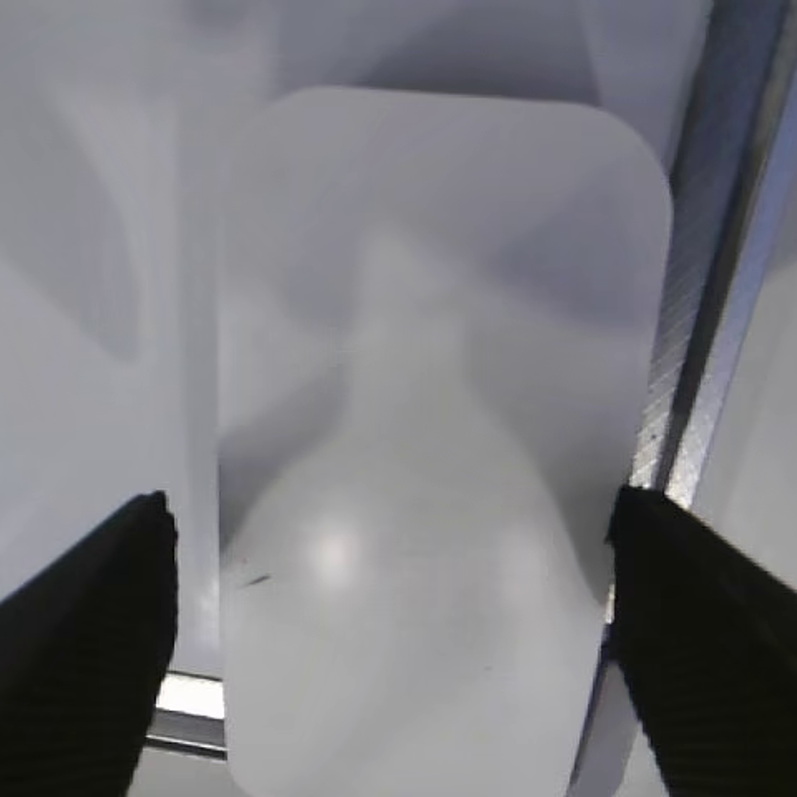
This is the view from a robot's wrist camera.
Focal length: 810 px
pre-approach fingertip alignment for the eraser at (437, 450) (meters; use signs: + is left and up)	-0.007, +0.010
